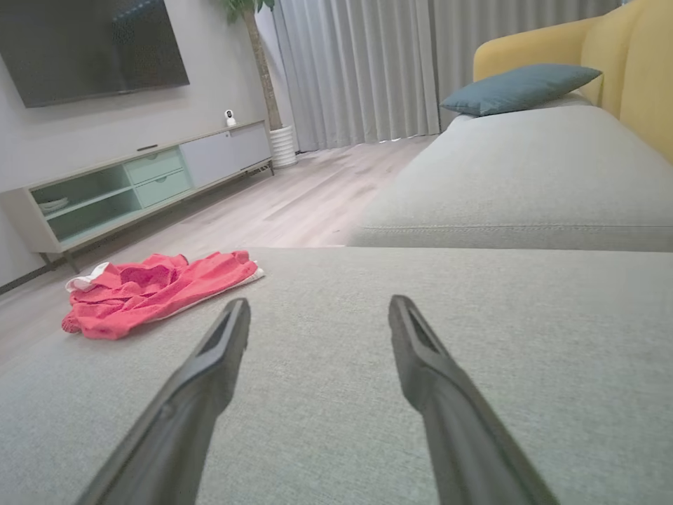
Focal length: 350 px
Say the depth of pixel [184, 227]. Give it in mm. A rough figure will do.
2220
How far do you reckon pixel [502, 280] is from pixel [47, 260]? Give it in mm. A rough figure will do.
2496
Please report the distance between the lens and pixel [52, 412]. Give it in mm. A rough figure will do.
280
